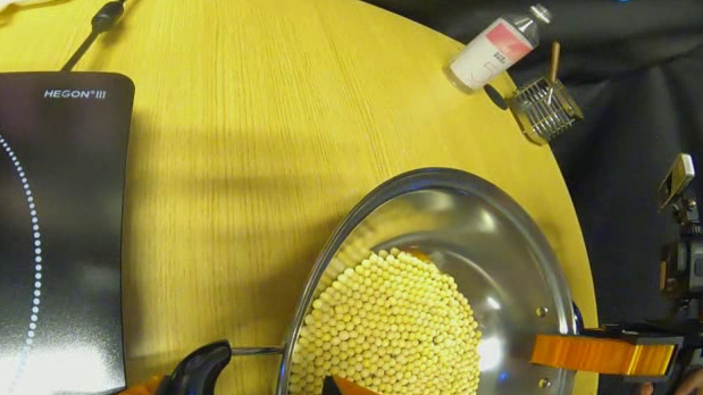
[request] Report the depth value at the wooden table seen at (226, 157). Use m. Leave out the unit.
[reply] 0.215
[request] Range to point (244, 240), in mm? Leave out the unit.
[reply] 197
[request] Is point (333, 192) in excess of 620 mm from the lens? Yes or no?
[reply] No
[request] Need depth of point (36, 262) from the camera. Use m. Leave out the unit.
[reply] 0.095
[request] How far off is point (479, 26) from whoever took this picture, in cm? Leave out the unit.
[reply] 54.1
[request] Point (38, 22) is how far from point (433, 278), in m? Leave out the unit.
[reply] 0.388
